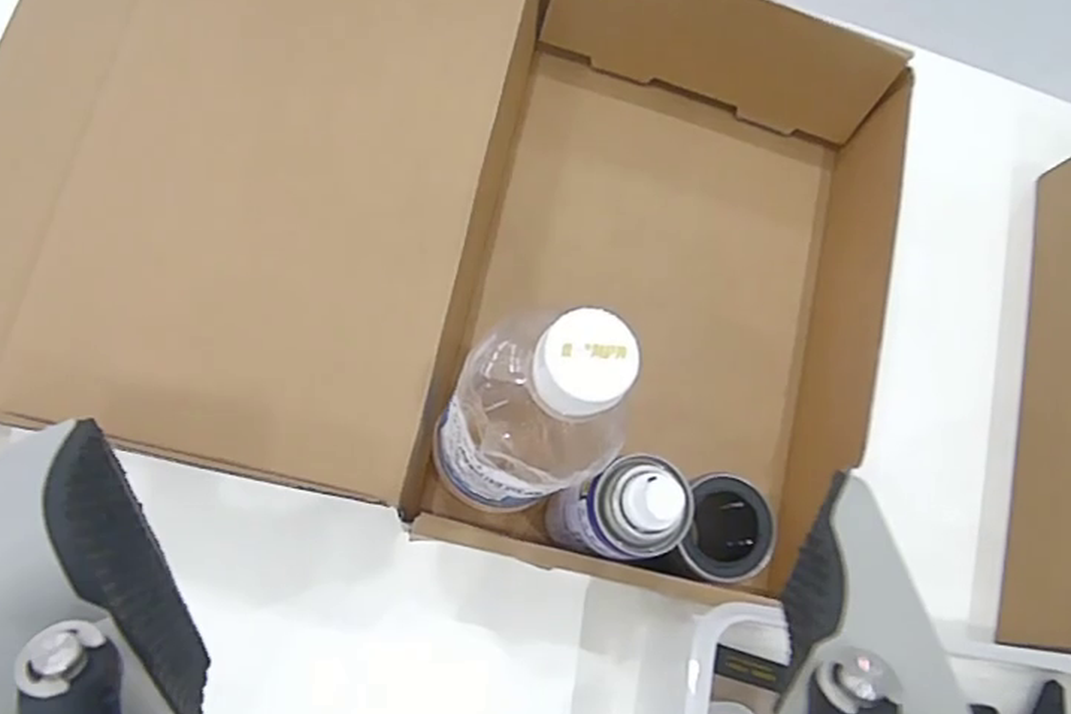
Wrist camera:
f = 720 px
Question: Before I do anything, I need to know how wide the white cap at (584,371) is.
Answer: A grasp on the white cap at (584,371) requires a jaw opening of about 3.1 cm.

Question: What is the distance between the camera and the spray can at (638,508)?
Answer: From where the picture was taken, the spray can at (638,508) is about 29.7 cm away.

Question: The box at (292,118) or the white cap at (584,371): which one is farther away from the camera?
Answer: When the box at (292,118) and the white cap at (584,371) are compared by camera distance, the farther is the box.

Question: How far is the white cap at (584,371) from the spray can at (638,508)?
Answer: The 3D distance between the white cap at (584,371) and the spray can at (638,508) comes to 10.3 cm.

